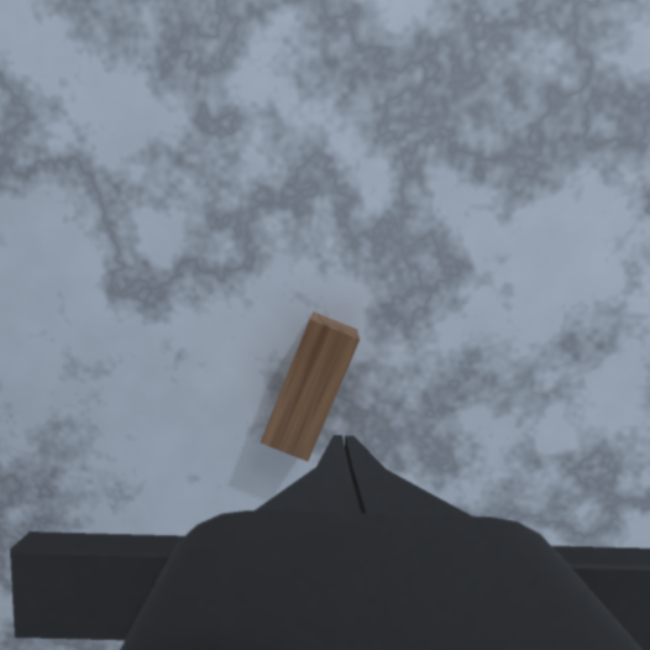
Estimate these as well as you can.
Estimate the distance that separates the block seen at (310, 386) and point (630, 426). Measure in centimetres. Answer: 19.5 cm
i need the depth for the block seen at (310, 386)
Measure in centimetres. Answer: 21.5 cm
Find out if point (638, 482) is farther than 10 cm from the camera
Reply YES or NO. Answer: YES
what is distance of point (392, 209) to the camera
Measure in centimetres. Answer: 23.1 cm
Find the distance between point (313, 215) and the camera. Measure in centimetres. Answer: 23.3 cm
how far away is point (119, 330) from the camera in this shot
Measure in centimetres. Answer: 24.8 cm
